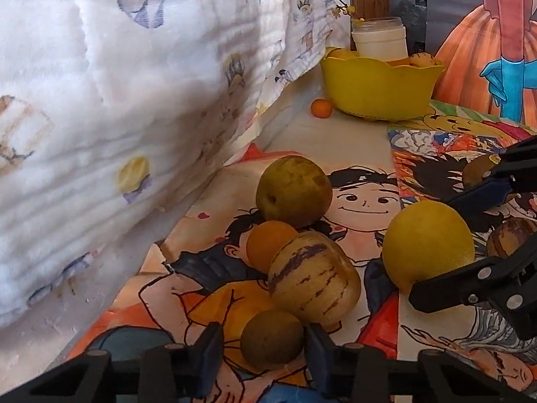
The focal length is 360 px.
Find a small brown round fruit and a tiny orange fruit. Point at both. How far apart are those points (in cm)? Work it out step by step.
Small brown round fruit: at (273, 337), depth ≈ 15.4 cm
Tiny orange fruit: at (270, 235), depth ≈ 20.9 cm
Gap in the image plane ≈ 4.6 cm
Depth gap = 20.9 − 15.4 = 5.5 cm
Straight-line distance = √(gap in the image plane² + depth gap²) = √(4.6² + 5.5²) = 7.2 cm
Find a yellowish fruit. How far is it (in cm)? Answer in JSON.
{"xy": [429, 240], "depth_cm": 17.4}
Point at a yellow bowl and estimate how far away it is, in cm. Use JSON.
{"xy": [370, 89], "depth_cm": 45.5}
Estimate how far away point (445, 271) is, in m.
0.17
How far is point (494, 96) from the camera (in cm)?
74.3
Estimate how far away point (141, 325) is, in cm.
17.7
